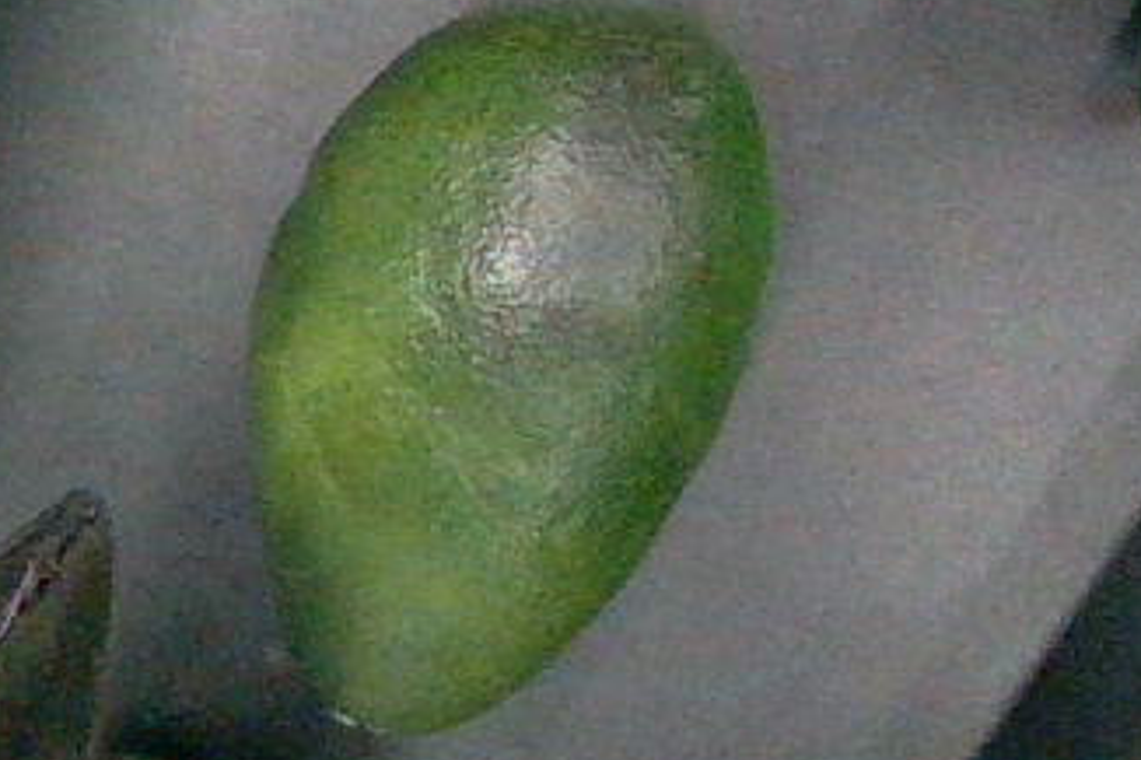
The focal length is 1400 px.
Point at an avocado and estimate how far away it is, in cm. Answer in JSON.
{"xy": [512, 351], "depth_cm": 14.0}
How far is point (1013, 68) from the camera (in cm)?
18.2
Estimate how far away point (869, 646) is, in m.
0.21
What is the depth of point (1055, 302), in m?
0.19
